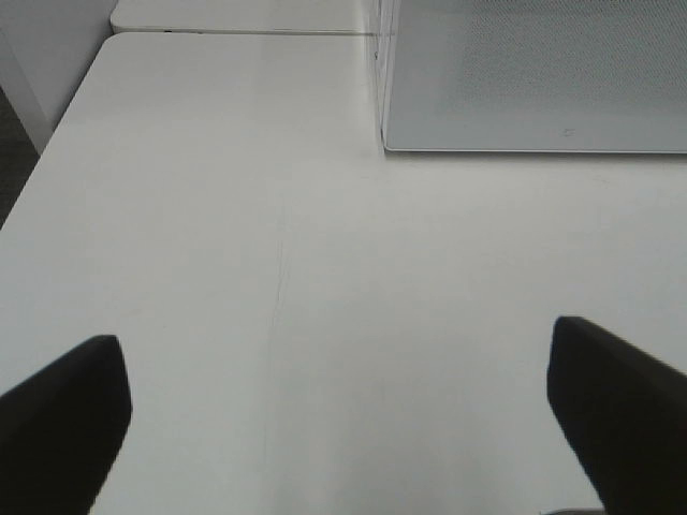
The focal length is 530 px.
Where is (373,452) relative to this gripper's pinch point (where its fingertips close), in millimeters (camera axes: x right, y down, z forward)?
(20, 110, 224)

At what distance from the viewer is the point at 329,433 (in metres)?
0.35

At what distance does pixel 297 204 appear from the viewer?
50.0cm

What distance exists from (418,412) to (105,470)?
282mm

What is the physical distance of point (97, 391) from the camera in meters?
0.11

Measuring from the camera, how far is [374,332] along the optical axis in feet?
1.33

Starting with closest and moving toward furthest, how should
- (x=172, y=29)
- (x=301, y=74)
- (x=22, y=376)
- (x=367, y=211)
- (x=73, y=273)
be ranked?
1. (x=22, y=376)
2. (x=73, y=273)
3. (x=367, y=211)
4. (x=301, y=74)
5. (x=172, y=29)

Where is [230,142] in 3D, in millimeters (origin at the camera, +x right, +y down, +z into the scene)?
(-118, -98, 563)

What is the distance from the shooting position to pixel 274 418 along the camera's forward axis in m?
0.36

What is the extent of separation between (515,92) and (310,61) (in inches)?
11.44

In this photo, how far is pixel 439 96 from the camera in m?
0.48

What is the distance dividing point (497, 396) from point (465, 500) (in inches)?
2.97

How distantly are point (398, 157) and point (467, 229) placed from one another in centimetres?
11.5

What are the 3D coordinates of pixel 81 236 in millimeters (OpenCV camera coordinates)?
(-228, 2, 468)

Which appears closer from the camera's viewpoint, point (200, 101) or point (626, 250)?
point (626, 250)

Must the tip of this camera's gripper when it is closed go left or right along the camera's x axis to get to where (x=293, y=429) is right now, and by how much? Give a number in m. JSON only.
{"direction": "left", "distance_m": 0.032}

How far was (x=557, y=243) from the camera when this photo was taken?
18.36 inches

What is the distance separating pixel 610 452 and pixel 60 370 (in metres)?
0.10

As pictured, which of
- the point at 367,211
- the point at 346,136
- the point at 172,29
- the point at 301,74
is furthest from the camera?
the point at 172,29

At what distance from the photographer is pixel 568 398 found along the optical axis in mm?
114

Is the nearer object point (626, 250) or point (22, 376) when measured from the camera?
point (22, 376)

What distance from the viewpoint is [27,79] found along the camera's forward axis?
1.777 ft

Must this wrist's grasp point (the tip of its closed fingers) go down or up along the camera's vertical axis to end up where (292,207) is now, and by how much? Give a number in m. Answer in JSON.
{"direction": "up", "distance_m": 0.057}

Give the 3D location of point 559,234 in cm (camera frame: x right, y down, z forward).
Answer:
(19.4, 0.0, 47.3)

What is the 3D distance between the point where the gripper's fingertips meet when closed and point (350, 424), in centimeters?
25.5

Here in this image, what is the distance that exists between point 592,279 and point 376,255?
0.585 ft

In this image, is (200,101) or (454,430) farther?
(200,101)
